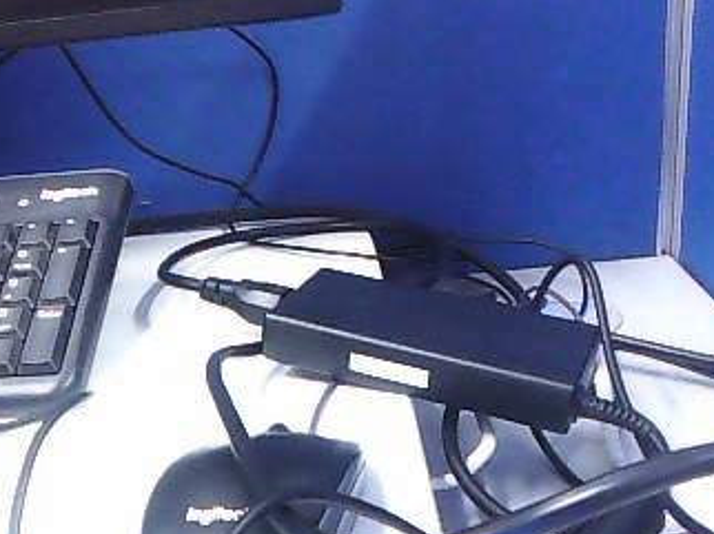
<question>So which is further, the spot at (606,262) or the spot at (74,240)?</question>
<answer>the spot at (606,262)</answer>
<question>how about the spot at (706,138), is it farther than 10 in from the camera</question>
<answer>yep</answer>
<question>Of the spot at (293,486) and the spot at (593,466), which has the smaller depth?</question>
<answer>the spot at (293,486)</answer>
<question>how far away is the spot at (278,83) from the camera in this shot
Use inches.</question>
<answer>about 25.1 in</answer>
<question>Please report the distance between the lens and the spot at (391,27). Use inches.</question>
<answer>about 24.7 in</answer>
